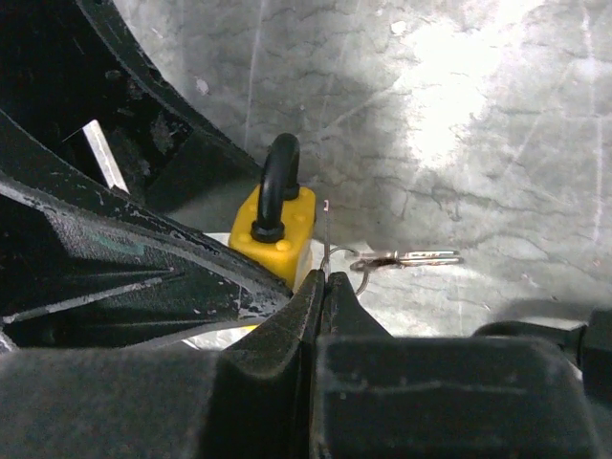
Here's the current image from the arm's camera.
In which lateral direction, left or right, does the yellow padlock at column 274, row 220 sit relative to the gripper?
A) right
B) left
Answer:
B) left
